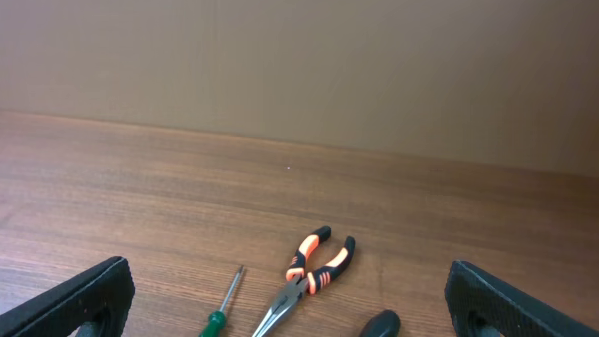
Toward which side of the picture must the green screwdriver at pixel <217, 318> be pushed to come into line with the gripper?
right

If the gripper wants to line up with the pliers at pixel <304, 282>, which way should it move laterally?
right

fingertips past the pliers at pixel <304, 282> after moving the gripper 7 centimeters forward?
No

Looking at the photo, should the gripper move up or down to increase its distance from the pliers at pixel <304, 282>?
up

